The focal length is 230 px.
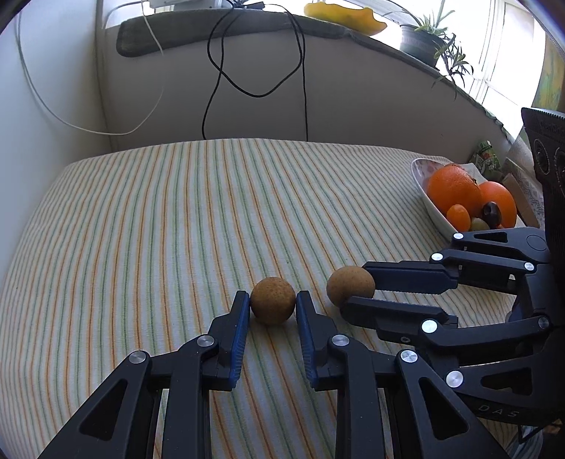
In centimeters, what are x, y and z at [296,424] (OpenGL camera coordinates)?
(0.8, -9.5, -8.0)

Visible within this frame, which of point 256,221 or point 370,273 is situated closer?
point 370,273

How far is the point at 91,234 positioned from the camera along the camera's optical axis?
0.434 feet

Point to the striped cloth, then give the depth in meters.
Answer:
(148, 222), 0.150 meters

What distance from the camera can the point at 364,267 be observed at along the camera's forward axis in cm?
12.4

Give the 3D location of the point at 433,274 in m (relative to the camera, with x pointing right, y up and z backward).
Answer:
(0.081, -0.023, -0.099)

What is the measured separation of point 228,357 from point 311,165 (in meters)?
0.21

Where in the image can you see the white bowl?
(431, 207)

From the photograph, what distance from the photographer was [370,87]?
0.41 meters

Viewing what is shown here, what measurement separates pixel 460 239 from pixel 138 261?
0.679 feet

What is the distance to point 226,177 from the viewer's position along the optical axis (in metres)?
0.20

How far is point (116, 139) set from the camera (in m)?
0.34

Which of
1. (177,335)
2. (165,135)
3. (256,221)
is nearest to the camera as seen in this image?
(177,335)

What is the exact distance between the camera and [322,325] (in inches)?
3.28

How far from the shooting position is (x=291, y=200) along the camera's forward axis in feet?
0.62

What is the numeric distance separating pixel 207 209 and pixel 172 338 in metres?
0.10

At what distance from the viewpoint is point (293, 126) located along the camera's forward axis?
450 mm

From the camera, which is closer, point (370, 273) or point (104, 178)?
point (370, 273)

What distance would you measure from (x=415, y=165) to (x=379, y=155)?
0.07m
